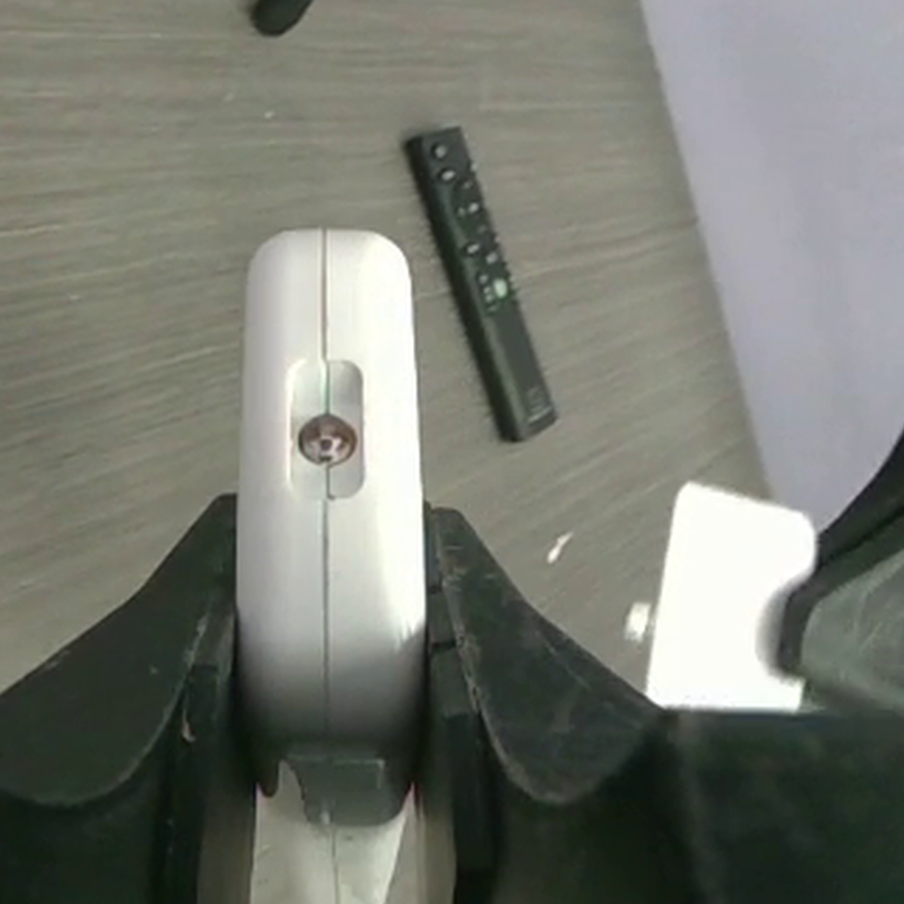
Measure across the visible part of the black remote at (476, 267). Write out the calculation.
Real size ~ 15.0 cm
Opposite edges: (433, 132), (531, 435)
Apparent size = sqrt((531 - 433)**2 + (435 - 132)**2) = 318 px
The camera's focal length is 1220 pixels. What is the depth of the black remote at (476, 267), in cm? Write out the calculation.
Distance from the camera = focal length * real size / apparent size = 1220 * 15.0 / 318 = 57.5 cm
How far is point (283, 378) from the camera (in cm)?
11.7
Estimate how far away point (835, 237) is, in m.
0.794
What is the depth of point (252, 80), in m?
0.494
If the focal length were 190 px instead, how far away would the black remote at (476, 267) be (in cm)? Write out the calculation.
Distance from the camera = focal length * real size / apparent size = 190 * 15.0 / 318 = 9.0 cm
